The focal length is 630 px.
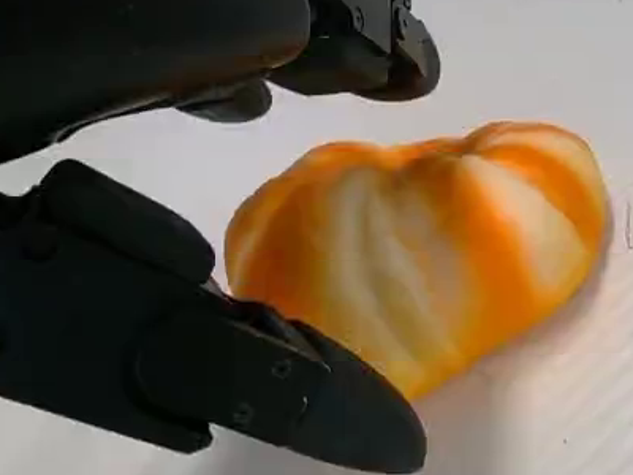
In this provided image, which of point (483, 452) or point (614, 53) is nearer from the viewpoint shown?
point (483, 452)

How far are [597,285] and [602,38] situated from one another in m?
0.124

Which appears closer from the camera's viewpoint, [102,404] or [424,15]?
[102,404]

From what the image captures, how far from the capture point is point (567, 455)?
132 mm

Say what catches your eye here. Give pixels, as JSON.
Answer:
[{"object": "loaf", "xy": [421, 247]}]

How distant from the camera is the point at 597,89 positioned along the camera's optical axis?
0.215m

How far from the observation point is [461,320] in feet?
0.459

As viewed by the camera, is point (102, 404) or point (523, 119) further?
point (523, 119)

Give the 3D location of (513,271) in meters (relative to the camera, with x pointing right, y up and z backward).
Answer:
(0.044, -0.008, -0.140)

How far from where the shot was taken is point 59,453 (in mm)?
208

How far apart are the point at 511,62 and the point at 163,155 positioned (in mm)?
194

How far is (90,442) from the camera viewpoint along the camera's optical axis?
0.205 metres

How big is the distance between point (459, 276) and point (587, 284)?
4.3cm

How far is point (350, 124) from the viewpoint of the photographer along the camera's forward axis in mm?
276

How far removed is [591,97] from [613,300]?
9.0 cm

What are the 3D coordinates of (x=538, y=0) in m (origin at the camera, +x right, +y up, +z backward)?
(0.102, 0.109, -0.281)

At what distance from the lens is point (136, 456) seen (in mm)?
191

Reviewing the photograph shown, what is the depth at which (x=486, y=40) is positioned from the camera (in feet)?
0.904
